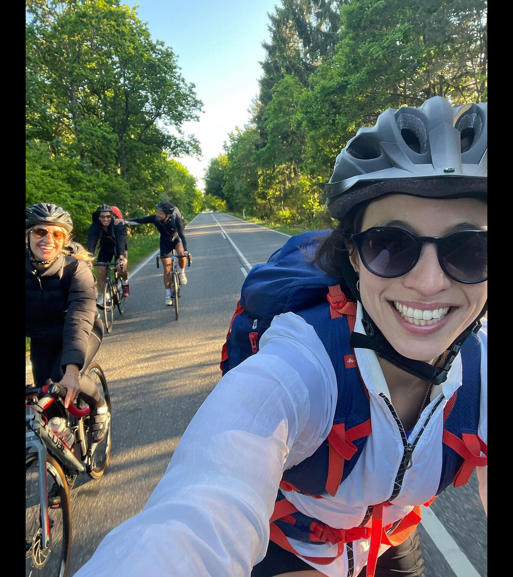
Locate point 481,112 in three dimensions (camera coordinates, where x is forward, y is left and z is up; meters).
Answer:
(1.37, -0.82, 0.64)

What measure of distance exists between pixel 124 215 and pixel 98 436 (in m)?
20.1

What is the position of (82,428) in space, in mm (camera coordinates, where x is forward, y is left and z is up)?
(2695, 1247, -1001)

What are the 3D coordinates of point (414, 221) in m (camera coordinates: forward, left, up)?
(1.17, -0.49, 0.21)

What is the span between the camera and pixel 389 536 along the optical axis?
4.71 feet

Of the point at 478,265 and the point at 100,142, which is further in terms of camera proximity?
the point at 100,142

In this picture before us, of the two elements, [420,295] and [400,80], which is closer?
[420,295]

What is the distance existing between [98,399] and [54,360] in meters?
0.44

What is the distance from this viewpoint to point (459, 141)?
129cm

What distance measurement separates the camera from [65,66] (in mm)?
20391

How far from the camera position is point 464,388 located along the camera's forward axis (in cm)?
121

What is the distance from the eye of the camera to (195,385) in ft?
14.6

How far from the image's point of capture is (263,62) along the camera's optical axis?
3734 cm

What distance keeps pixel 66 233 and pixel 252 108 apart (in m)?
48.4

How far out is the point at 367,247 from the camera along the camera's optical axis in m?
1.24

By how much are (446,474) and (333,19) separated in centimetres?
3785

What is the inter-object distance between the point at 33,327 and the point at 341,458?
8.14 ft

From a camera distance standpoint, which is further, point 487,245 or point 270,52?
point 270,52

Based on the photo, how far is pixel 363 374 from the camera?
1141 millimetres

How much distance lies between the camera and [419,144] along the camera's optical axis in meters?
1.41

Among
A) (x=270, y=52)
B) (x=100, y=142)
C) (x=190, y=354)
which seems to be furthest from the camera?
(x=270, y=52)

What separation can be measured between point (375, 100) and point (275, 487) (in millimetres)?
17955

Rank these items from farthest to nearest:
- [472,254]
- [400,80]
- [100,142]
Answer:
[100,142] > [400,80] > [472,254]
